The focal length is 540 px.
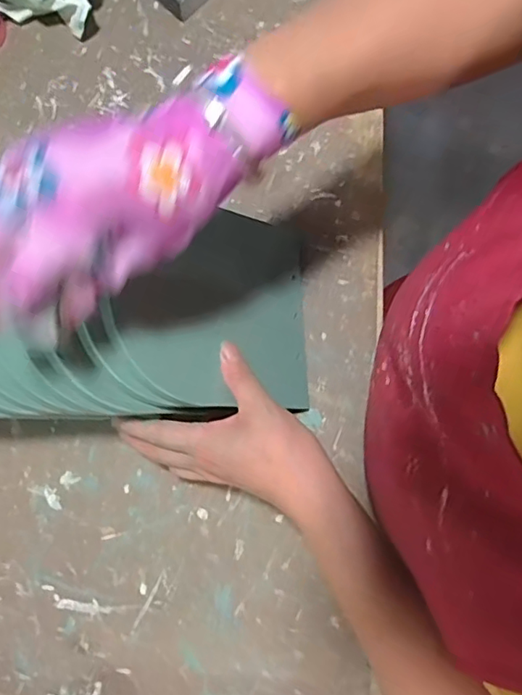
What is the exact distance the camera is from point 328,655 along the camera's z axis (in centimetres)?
40.5

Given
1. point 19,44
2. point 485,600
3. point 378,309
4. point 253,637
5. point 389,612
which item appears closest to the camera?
point 485,600

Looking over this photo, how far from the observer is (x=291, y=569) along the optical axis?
0.416 meters

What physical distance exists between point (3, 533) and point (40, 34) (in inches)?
17.71

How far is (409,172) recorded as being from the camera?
4.571 feet

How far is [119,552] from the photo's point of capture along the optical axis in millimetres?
415

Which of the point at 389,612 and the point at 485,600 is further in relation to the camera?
the point at 389,612

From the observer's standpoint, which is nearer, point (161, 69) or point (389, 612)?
point (389, 612)

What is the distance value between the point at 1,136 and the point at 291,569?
1.469 feet

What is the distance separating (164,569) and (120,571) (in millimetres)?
34

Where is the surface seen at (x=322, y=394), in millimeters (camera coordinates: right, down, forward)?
(47, 37, 440)

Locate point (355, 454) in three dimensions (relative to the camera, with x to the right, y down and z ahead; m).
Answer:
(0.072, 0.083, 0.431)

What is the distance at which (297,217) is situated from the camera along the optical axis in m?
0.467

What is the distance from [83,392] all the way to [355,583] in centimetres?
19.8

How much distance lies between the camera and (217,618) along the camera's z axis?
0.408m

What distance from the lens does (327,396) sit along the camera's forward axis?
44.0cm

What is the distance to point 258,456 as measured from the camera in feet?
1.137

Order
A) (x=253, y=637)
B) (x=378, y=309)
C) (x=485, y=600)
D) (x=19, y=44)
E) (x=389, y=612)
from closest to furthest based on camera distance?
(x=485, y=600)
(x=389, y=612)
(x=253, y=637)
(x=378, y=309)
(x=19, y=44)

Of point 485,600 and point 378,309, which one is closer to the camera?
point 485,600

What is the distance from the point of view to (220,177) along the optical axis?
255mm

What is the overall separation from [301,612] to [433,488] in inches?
8.45

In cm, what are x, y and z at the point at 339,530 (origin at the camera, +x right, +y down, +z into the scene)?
(4.6, 11.0, 33.3)

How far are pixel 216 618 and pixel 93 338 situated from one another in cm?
23.4
